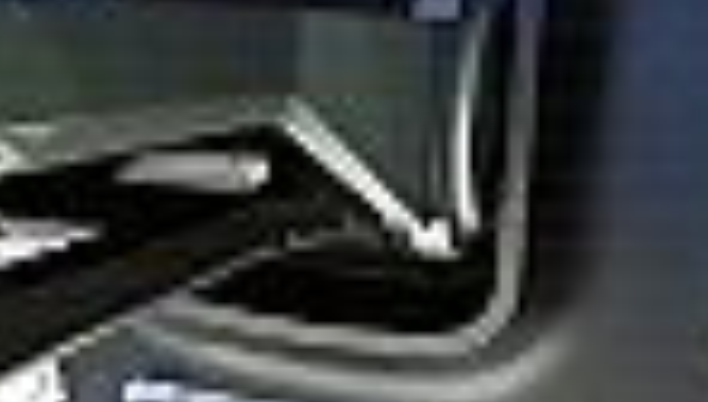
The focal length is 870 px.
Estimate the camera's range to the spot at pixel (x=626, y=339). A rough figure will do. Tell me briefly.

15in, roughly.

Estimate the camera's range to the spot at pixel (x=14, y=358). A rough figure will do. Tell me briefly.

7in, roughly.

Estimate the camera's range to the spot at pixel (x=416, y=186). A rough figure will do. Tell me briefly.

13in, roughly.

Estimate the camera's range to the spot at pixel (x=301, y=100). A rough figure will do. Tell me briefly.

10in, roughly.

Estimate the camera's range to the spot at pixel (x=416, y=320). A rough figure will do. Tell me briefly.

16in, roughly.

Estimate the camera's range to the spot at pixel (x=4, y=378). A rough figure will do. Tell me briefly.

7in, roughly.

